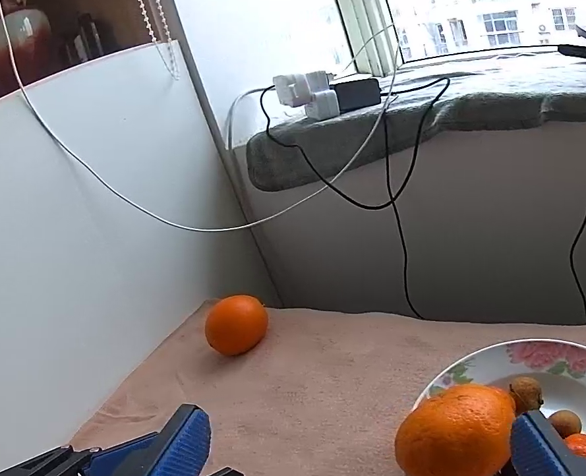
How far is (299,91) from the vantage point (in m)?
0.538

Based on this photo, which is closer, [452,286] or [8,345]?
[8,345]

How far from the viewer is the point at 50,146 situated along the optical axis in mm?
409

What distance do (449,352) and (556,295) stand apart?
0.207 metres

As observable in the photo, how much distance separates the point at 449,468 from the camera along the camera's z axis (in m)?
0.178

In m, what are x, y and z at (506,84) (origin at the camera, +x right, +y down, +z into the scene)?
(0.258, -0.207, 0.439)

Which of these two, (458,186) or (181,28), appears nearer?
(458,186)

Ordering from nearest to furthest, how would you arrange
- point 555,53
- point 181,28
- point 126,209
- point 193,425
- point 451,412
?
point 193,425 → point 451,412 → point 126,209 → point 181,28 → point 555,53

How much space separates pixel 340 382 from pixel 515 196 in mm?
284

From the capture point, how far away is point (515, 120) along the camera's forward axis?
0.378m

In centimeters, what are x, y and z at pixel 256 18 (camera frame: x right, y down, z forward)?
(-8.3, -41.7, 68.8)

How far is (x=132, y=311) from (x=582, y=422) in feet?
1.652

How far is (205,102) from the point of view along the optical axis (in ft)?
1.981

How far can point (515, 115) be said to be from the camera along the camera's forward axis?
1.237 ft

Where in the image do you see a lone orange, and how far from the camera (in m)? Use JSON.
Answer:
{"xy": [236, 325], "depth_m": 0.441}

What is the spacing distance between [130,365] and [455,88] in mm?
537

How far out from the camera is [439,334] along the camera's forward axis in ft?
1.193

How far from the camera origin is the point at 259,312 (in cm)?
45.8
